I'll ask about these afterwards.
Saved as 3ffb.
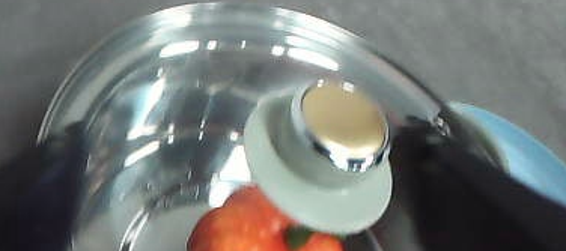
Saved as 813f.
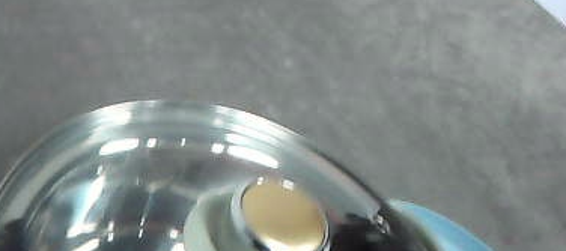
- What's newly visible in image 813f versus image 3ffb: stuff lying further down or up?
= up
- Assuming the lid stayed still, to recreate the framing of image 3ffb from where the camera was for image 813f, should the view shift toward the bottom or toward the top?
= toward the bottom
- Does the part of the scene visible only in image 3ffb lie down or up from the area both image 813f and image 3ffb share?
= down
